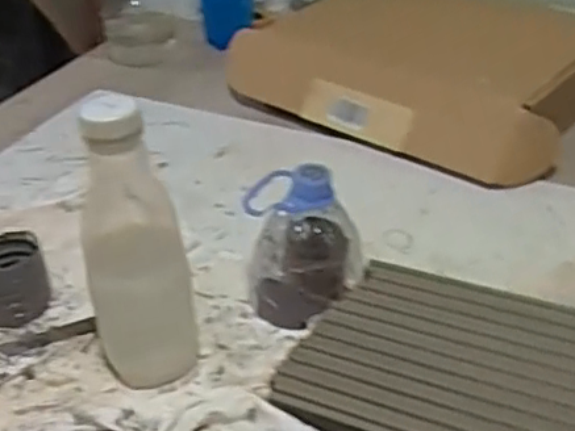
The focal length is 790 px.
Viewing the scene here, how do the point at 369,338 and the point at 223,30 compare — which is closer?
the point at 369,338

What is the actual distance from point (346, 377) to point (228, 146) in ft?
1.524

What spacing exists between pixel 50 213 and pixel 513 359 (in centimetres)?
51.1

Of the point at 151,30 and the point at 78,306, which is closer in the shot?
the point at 78,306

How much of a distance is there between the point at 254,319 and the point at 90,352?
5.57 inches

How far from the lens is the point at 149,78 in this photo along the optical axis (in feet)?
3.898

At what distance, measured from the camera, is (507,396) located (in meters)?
0.508

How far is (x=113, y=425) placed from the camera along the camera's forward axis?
0.527 metres

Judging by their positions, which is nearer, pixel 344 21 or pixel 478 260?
pixel 478 260

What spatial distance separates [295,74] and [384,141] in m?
0.297

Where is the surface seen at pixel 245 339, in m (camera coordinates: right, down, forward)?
(-0.035, 0.104, 0.655)

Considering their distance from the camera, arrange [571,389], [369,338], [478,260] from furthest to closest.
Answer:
[478,260]
[369,338]
[571,389]

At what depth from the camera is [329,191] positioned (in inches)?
24.25

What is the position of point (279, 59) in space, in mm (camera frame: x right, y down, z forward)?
(-11, -215, 1103)

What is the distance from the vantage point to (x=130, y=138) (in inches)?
19.96

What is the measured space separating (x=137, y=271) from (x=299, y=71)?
0.614m

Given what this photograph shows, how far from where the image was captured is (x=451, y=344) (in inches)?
21.55

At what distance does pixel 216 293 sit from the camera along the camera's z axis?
70.7 centimetres

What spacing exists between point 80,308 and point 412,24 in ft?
2.223

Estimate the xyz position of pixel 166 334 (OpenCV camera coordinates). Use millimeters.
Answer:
(-98, 97, 634)

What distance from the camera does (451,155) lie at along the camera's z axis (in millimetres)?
842

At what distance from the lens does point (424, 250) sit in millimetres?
743

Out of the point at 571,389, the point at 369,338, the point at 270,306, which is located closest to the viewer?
the point at 571,389
